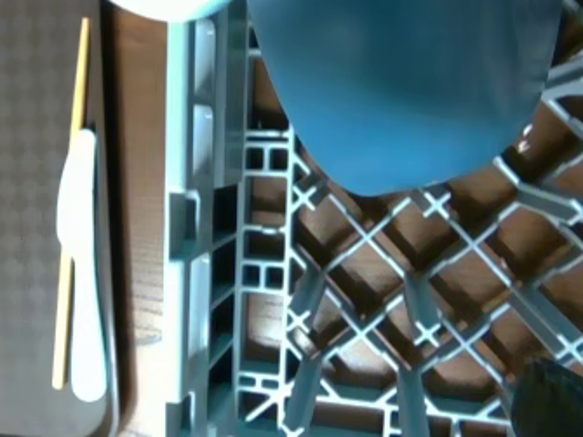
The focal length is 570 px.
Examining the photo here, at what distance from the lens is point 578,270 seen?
1.023 feet

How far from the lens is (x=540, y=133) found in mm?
307

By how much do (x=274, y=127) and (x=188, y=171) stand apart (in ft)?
0.294

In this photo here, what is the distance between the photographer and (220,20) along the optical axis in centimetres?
26.7

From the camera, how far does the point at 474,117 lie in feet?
0.521

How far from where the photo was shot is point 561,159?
11.99 inches

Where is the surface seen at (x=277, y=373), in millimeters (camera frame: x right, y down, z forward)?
(-9, 90, 334)

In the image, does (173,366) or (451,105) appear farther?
(173,366)

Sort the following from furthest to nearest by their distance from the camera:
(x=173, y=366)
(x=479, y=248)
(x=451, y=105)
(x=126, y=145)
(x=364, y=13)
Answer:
(x=126, y=145)
(x=479, y=248)
(x=173, y=366)
(x=451, y=105)
(x=364, y=13)

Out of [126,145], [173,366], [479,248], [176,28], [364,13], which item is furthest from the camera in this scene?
[126,145]

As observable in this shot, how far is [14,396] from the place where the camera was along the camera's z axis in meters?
0.376

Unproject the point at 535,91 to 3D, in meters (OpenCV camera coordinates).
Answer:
(0.081, -0.043, 0.197)

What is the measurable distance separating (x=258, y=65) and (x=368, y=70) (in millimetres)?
192

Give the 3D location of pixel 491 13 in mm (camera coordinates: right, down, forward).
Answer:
(49, -51, 145)

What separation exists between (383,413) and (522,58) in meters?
0.230

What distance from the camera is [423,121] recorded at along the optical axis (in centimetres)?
15.0

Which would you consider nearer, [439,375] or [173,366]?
[173,366]

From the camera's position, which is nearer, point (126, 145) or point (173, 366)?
point (173, 366)

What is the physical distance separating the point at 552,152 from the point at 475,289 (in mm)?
83

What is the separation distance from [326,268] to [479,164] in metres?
0.157

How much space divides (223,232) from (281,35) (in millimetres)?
189

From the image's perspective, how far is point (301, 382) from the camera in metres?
0.302

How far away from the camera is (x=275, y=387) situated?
0.334 meters
